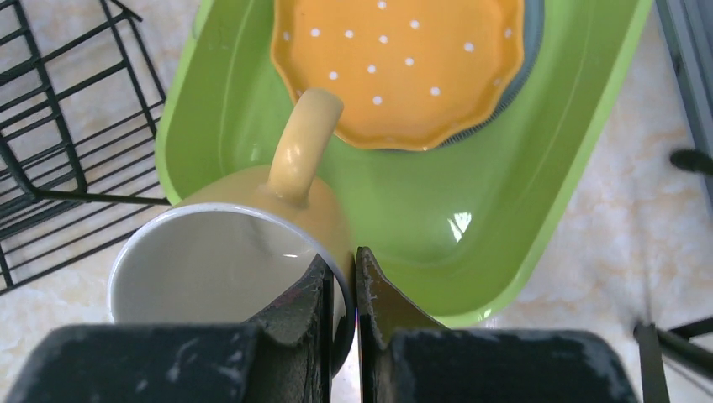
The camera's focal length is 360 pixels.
Give the depth of point (543, 219) relative to the camera. In metres, please. Round it.
Point (543, 219) is at a depth of 0.23 meters.

How far back from the lens is point (361, 100)? In metres, please. Round it.
Seen from the camera, point (361, 100) lies at a depth of 0.29 meters.

Quick sanity check: point (101, 290) more than 0.7 meters out from the camera? Return a boolean.
False

Estimate the camera's range to point (118, 112). In metres, please. Round it.
In this image, the depth of point (118, 112) is roughly 0.35 meters.

Estimate the camera's range to point (587, 141). In metres, please. Round it.
Along the camera's viewing axis, point (587, 141) is 0.23 meters out.

